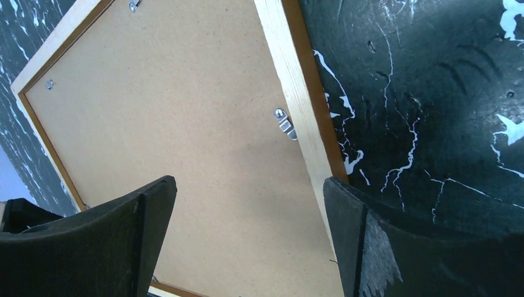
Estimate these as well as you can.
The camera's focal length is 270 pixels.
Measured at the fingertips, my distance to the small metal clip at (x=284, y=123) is 4.6 centimeters.
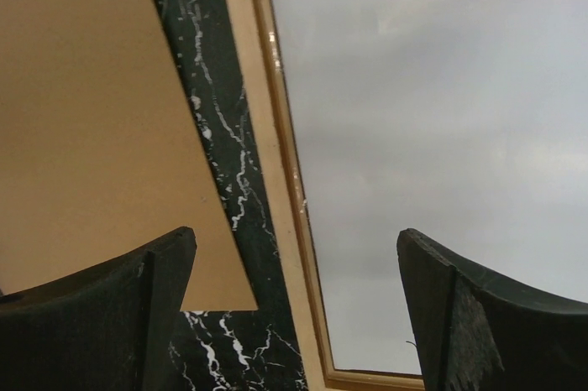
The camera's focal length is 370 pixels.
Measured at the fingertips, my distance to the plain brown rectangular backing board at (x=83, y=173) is 23.5 centimeters.
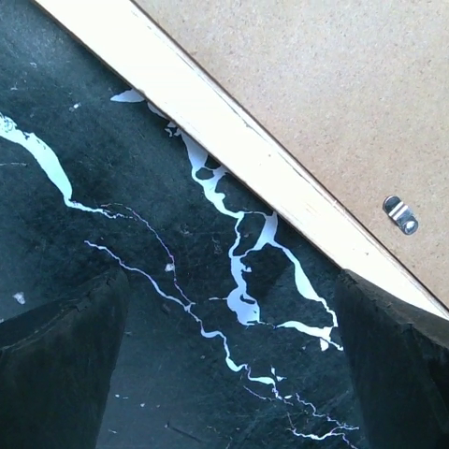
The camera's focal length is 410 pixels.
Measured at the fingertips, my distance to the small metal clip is 7.4 centimeters.
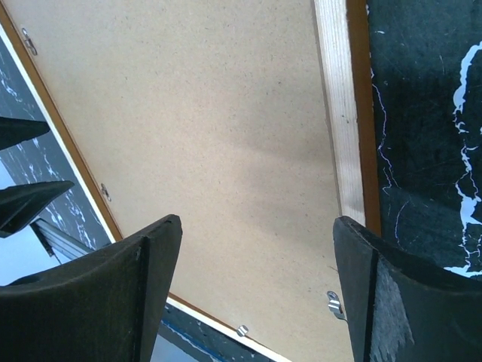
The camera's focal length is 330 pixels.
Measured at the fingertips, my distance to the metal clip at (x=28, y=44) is 29.6 centimeters.
